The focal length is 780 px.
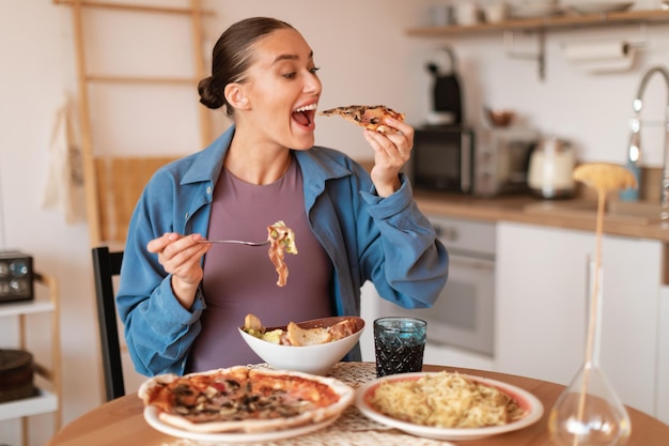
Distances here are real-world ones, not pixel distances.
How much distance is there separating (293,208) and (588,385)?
90 cm

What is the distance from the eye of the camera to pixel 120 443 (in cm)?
116

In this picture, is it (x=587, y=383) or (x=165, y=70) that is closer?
(x=587, y=383)

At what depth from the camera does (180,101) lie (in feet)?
10.8

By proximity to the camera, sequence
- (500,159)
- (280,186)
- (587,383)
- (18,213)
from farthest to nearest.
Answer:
1. (500,159)
2. (18,213)
3. (280,186)
4. (587,383)

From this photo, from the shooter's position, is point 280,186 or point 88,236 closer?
point 280,186

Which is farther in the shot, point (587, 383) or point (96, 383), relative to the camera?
point (96, 383)

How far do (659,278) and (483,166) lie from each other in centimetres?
108

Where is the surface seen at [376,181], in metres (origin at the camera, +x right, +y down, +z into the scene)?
(0.08, -0.08, 1.56)

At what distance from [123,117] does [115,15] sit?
1.30ft

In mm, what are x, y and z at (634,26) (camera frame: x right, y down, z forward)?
(1254, -823, 3268)

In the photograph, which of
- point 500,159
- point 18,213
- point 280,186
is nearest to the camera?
point 280,186

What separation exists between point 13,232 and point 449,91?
2108mm

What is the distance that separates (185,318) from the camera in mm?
1490

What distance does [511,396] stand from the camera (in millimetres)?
1244

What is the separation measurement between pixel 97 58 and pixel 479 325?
6.17 feet

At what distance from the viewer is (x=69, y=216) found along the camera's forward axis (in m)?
2.96

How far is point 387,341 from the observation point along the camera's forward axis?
1.34m

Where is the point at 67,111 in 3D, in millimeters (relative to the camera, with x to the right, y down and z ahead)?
(-1010, -421, 2959)

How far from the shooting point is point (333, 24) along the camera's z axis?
369 centimetres

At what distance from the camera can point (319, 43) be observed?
365 centimetres

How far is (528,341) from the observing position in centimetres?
306

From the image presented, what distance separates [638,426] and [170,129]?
245 cm
